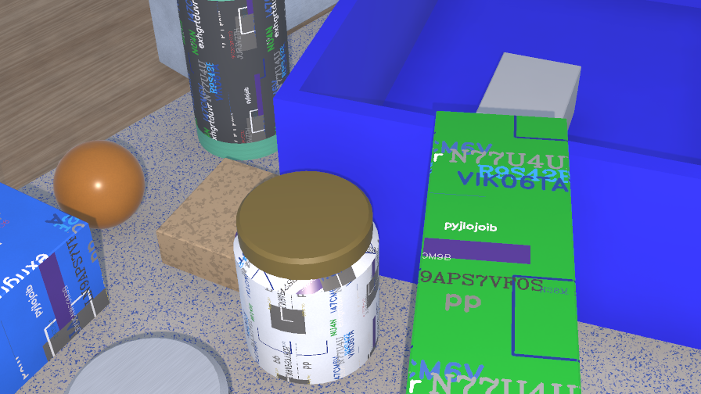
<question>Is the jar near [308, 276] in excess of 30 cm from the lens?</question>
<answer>yep</answer>
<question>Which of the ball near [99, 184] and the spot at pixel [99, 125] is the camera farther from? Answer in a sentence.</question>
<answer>Of the ball near [99, 184] and the spot at pixel [99, 125], the camera is farther from the spot at pixel [99, 125].</answer>
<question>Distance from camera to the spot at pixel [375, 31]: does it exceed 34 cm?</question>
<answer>yep</answer>
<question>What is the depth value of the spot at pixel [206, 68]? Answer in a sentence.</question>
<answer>The spot at pixel [206, 68] sits 64.7 cm from the camera.</answer>
